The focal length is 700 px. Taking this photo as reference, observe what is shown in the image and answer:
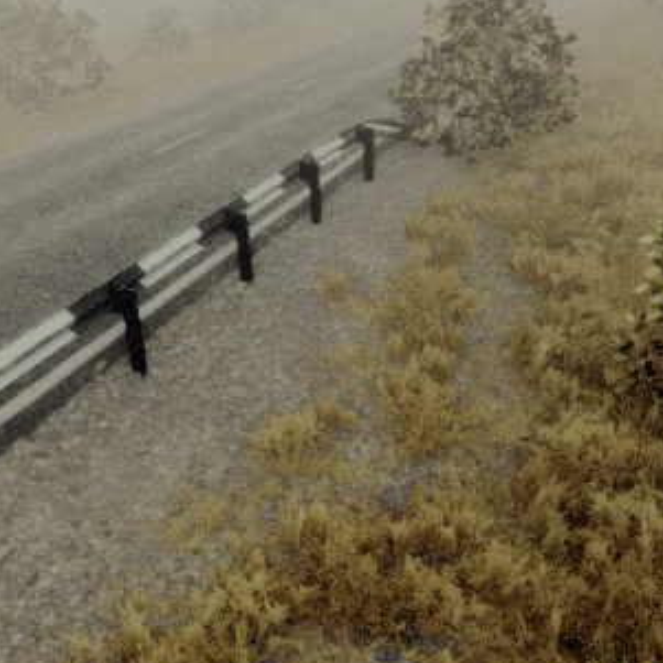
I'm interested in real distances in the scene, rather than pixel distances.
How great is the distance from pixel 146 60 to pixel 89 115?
8.49 meters

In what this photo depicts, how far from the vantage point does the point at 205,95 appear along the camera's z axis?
17768 millimetres

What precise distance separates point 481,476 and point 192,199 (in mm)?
6323

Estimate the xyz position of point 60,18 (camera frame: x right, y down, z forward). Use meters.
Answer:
(-7.65, -8.88, 17.96)

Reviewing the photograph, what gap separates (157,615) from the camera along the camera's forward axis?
4342 millimetres

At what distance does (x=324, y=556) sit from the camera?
4312 millimetres

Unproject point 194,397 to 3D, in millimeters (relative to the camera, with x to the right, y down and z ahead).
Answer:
(-1208, 551, 6211)

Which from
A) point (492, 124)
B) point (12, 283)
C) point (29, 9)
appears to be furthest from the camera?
point (29, 9)

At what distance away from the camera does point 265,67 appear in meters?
21.7

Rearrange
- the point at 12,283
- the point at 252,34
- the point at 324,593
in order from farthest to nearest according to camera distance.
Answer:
the point at 252,34, the point at 12,283, the point at 324,593

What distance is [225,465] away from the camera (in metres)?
5.46

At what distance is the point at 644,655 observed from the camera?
410cm

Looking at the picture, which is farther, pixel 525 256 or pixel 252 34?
pixel 252 34

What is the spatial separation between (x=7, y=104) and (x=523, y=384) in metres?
17.2

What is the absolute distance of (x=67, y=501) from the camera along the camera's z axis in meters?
5.12

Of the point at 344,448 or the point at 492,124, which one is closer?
the point at 344,448

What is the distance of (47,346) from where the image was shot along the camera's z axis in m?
5.66

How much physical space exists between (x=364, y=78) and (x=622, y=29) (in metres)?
7.61

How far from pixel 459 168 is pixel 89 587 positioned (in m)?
8.95

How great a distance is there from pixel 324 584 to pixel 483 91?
8436 millimetres

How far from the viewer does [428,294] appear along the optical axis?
673 centimetres

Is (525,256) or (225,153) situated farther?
(225,153)
